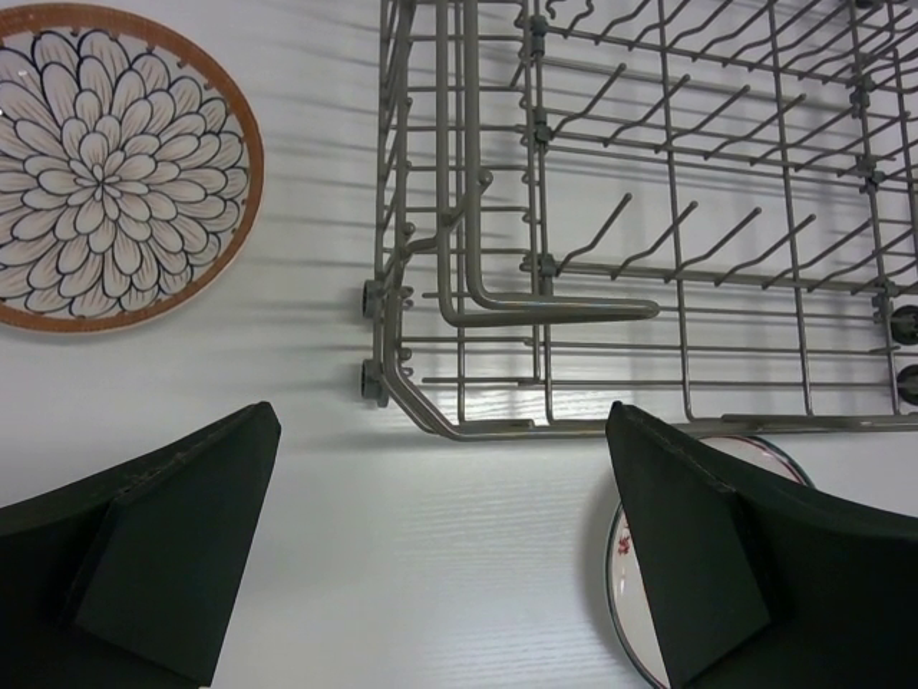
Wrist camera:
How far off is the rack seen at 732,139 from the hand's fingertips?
43.5 cm
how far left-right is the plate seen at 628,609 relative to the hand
right: 12.5 cm
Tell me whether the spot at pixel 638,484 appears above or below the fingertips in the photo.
below
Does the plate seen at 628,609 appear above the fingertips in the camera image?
no
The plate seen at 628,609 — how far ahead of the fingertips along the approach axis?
3.0 cm
